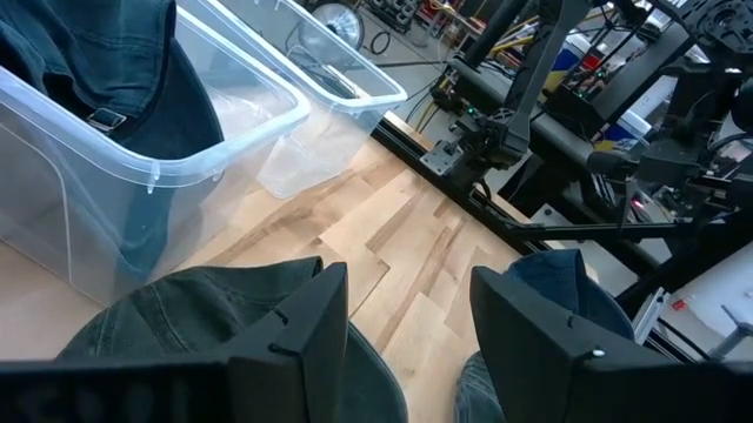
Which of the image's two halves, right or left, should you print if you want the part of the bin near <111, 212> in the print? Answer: left
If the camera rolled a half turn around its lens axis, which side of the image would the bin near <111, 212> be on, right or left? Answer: right
